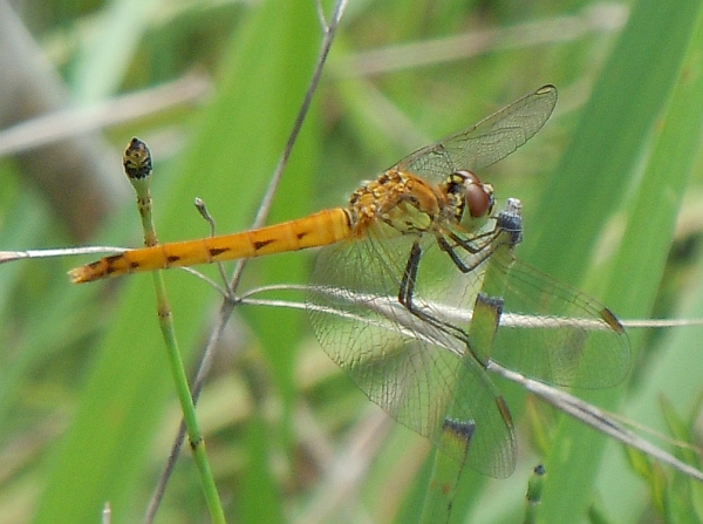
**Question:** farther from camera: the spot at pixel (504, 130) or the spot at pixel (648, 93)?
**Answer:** The spot at pixel (504, 130).

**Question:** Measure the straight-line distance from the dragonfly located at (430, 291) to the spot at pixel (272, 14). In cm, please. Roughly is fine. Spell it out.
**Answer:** Three centimetres.

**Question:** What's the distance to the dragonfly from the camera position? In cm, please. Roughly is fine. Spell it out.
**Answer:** Ten centimetres.

